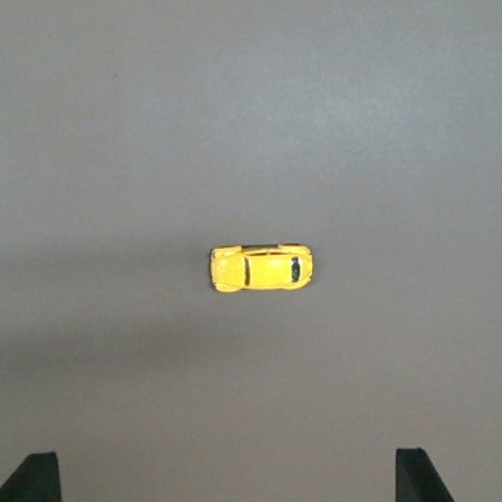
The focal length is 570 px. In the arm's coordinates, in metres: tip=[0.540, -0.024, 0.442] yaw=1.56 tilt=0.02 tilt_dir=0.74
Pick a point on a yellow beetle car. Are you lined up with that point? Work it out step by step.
Yellow beetle car: pixel (273, 267)
Spot straight below the gripper: (247, 254)
Offset right in the image ≈ 0.026 m
Offset up in the image ≈ -0.013 m
Image right, in the arm's axes = (cos(yaw), sin(yaw)) = (cos(1.56), sin(1.56)) = (0.011, 1.000)
Image up, in the arm's axes = (-sin(yaw), cos(yaw)) = (-1.000, 0.011)
Move = offset right × image right + offset up × image up = 0.026 × (0.011, 1.000) + (-0.013) × (-1.000, 0.011) = (0.013, 0.026) m
New position = tip + move = (0.540, -0.024) + (0.013, 0.026) = (0.553, 0.002) m
Length of the move = √(0.013² + 0.026²) = 0.029 m
Lined up (within 0.02 m)? 0.029 ≥ 0.02, so no
